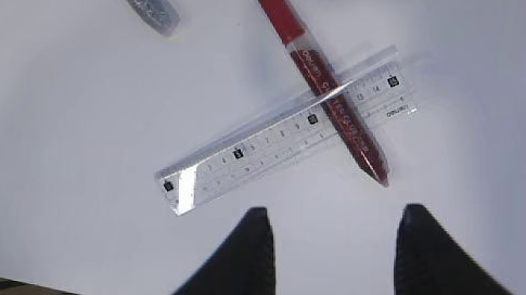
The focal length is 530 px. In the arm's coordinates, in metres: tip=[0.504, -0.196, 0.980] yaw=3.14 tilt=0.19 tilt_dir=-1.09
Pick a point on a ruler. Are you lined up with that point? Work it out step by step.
Ruler: at (284, 143)
Going straight down, the gripper lands at: (355, 71)
Gap right in the picture ≈ -0.041 m
Gap up in the picture ≈ -0.041 m
Picture right, in the arm's axes = (cos(yaw), sin(yaw)) = (cos(3.14), sin(3.14)) = (-1.000, 0.002)
Picture up, in the arm's axes = (-sin(yaw), cos(yaw)) = (-0.002, -1.000)
Move = gap right · picture right + gap up · picture up = -0.041 · (-1.000, 0.002) + (-0.041) · (-0.002, -1.000) = (0.041, 0.041) m
Target = tip + move = (0.504, -0.196) + (0.041, 0.041) = (0.545, -0.155) m
Length of the move = √(0.041² + 0.041²) = 0.058 m
Lined up (within 0.02 m)? 0.058 ≥ 0.02, so no
